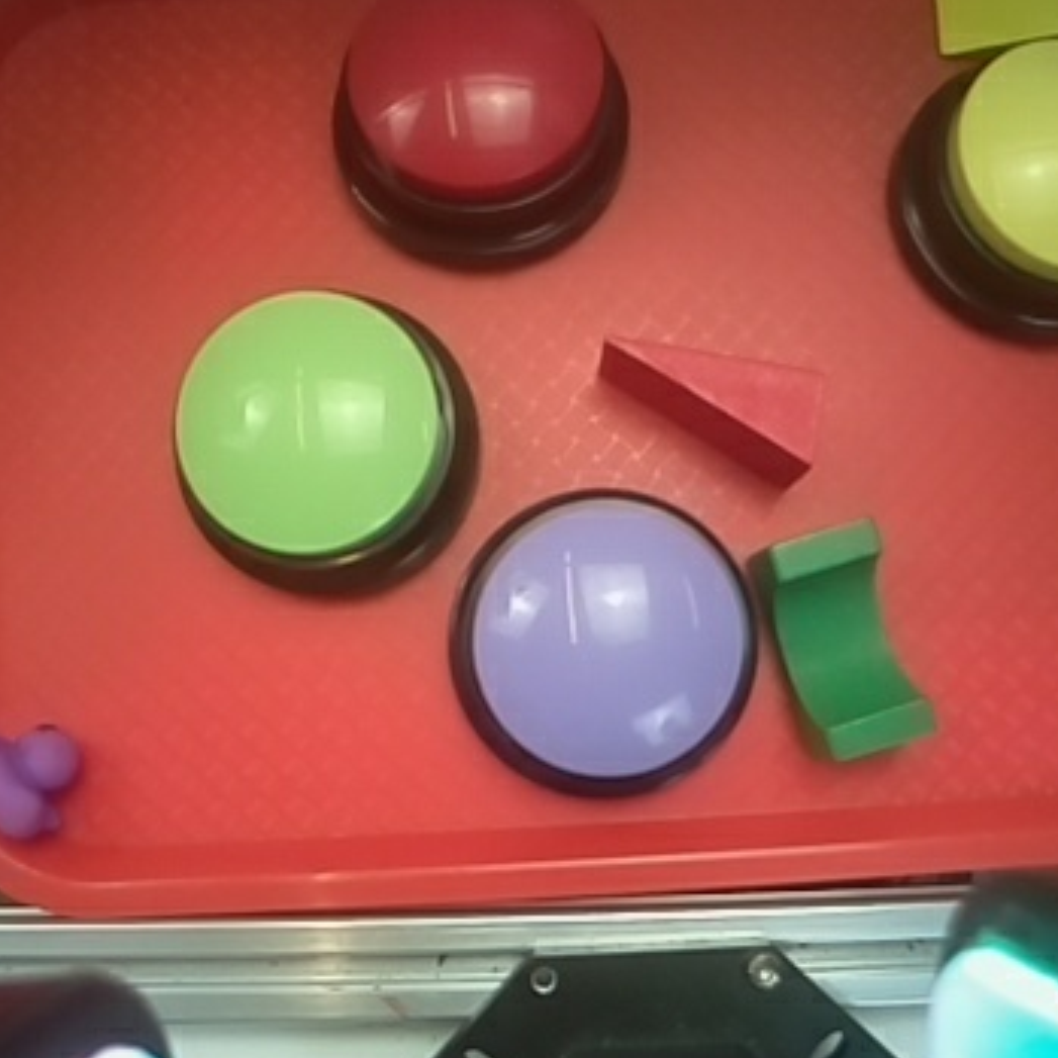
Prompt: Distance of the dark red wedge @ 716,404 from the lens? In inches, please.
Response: 10.7 in

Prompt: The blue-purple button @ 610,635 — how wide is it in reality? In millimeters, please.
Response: 81 mm

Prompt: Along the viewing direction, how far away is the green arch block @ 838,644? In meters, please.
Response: 0.285 m

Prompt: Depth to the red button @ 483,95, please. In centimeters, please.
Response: 27.0 cm

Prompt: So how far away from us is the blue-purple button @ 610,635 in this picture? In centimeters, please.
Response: 26.3 cm

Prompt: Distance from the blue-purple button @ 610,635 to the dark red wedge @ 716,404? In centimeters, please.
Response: 7.1 cm

